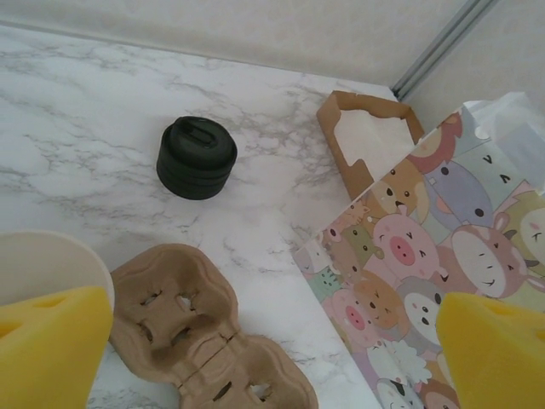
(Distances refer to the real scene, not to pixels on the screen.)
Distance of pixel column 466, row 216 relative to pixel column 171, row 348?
Approximately 26.4 centimetres.
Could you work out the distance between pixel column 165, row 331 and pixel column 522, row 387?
Approximately 29.7 centimetres.
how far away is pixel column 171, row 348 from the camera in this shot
Approximately 29.7 centimetres.
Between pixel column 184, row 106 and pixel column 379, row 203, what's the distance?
Approximately 32.8 centimetres.
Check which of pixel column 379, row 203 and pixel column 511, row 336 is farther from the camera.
Pixel column 379, row 203.
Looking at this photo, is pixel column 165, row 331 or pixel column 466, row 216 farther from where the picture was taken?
Pixel column 165, row 331.
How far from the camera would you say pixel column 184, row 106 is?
Approximately 48.8 centimetres.
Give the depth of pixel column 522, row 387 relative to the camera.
Approximately 6.4 centimetres.
